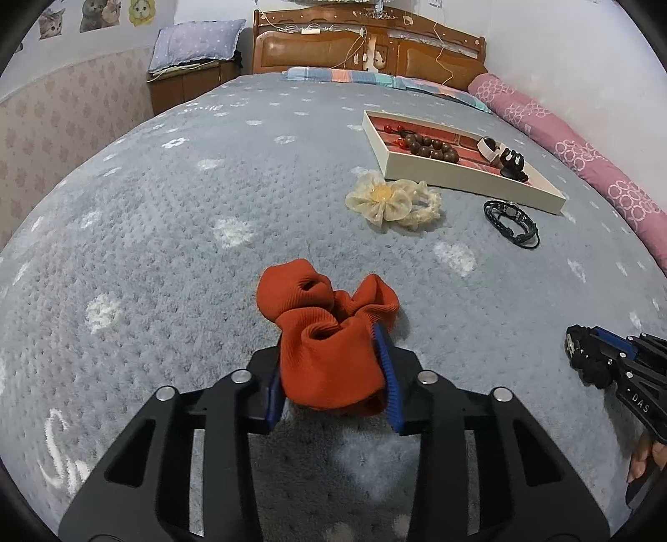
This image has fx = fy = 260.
Work out how far the orange scrunchie near (329, 334) is from the camera's viewpoint. No need to be exact. Reply in plain English.
Answer:
The orange scrunchie near (329, 334) is at a depth of 10 centimeters.
Which one is more distant from the lens: point (454, 61) or point (529, 325)? Reply in plain English.
Answer:
Given point (454, 61) and point (529, 325), the farther one from the lens is point (454, 61).
Give me the depth of point (126, 349). No need to be exact. Reply in plain English.
Answer:
Point (126, 349) is at a depth of 11 centimeters.
Depth reading at point (126, 296)? No need to be exact. Reply in plain English.
Answer:
From the lens, point (126, 296) is about 14 centimeters away.
